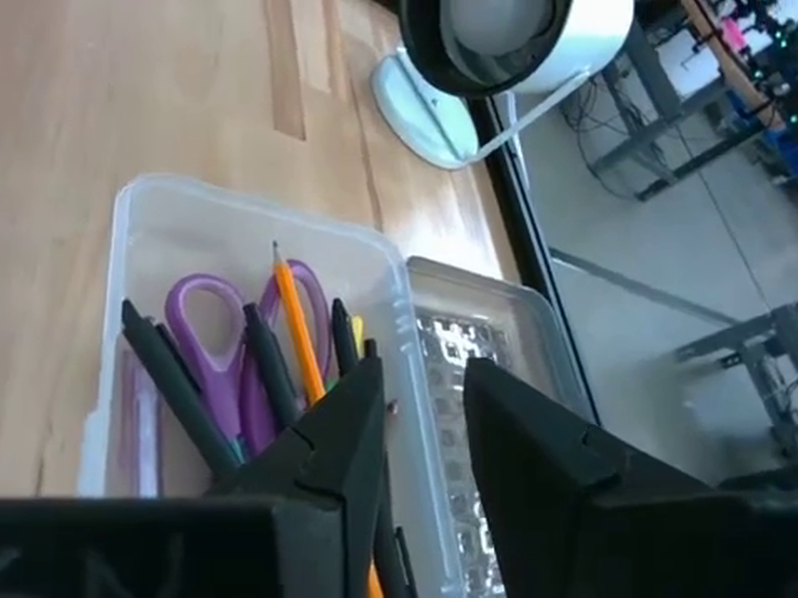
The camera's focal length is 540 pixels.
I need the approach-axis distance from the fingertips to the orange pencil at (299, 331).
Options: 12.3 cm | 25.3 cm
12.3 cm
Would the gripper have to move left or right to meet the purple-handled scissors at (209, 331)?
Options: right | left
left
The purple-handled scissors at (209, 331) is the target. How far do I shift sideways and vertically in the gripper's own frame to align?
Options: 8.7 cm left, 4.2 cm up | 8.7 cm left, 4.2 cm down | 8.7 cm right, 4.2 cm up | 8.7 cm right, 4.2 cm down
8.7 cm left, 4.2 cm down
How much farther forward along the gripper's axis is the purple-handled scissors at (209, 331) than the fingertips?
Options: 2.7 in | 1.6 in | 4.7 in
4.7 in
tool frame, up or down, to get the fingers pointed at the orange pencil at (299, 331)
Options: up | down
down
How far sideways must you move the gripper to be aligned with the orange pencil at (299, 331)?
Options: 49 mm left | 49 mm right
49 mm left
